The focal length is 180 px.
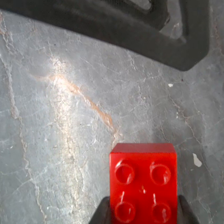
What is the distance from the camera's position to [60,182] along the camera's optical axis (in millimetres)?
161

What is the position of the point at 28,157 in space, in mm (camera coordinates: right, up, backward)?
(-69, -35, -166)

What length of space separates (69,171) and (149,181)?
0.096 m

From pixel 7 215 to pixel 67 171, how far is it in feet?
0.199

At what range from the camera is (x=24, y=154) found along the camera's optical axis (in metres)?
0.167

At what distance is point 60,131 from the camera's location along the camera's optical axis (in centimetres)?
16.1

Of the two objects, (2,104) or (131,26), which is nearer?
(131,26)

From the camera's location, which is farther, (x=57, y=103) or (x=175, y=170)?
(x=57, y=103)

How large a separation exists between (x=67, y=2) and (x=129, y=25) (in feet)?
0.067

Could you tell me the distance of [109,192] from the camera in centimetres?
15.4

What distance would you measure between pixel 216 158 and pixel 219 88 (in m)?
0.056

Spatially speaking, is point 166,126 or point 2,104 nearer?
point 166,126

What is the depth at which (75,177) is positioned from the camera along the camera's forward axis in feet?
0.521

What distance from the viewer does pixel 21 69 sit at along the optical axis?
16.7cm

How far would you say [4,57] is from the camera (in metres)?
0.170

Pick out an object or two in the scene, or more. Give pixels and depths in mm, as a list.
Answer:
- red brick (143,174): 81 mm

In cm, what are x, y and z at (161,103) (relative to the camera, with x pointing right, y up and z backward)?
(4.4, 0.7, -14.6)

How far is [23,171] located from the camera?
0.167 metres
